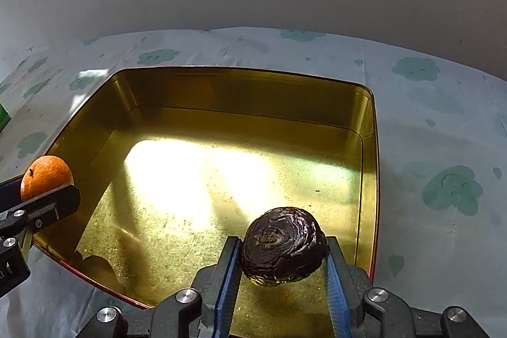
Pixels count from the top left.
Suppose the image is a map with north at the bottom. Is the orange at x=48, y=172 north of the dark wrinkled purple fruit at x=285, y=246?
no
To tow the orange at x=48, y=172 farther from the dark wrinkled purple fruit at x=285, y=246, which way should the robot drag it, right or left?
left
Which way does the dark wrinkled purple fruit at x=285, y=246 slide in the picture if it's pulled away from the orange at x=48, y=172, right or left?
right
